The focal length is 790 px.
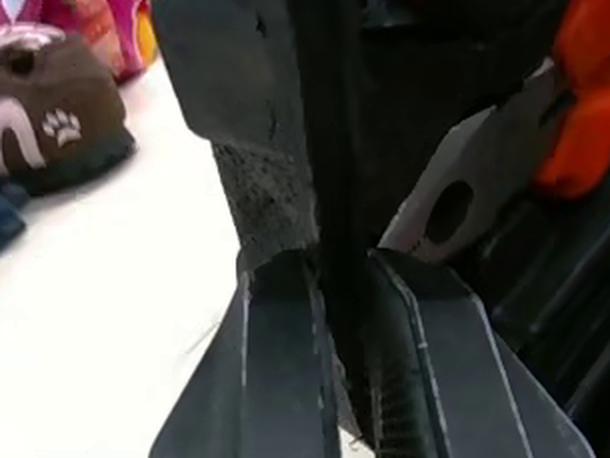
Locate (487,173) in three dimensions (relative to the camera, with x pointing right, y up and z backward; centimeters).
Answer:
(2.8, 0.8, -12.3)

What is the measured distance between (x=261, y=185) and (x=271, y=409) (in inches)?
1.54

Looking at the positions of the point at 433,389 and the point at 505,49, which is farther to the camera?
the point at 505,49

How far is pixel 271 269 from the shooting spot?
0.292 ft

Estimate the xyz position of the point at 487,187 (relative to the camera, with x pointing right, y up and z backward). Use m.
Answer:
(0.029, 0.006, -0.125)

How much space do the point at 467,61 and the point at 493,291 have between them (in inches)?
1.73

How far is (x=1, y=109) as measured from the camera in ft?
1.38

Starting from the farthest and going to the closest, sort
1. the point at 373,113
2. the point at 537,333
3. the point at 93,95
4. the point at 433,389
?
the point at 93,95 > the point at 537,333 > the point at 373,113 > the point at 433,389

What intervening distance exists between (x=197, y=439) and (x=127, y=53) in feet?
1.54

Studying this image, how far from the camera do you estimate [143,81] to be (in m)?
0.53

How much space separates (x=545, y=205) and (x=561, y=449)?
82mm

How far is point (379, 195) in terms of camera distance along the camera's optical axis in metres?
0.10

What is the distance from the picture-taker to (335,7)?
7.8 centimetres

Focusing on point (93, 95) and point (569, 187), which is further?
point (93, 95)

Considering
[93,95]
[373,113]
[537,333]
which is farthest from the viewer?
[93,95]

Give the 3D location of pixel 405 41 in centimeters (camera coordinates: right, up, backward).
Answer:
(1.1, 2.1, -9.1)

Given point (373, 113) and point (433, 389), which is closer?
point (433, 389)

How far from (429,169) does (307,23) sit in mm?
37

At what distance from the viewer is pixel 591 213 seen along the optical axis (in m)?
0.14

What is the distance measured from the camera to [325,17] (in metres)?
0.08

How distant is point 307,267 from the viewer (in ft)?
0.30

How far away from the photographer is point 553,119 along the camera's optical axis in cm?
13.2
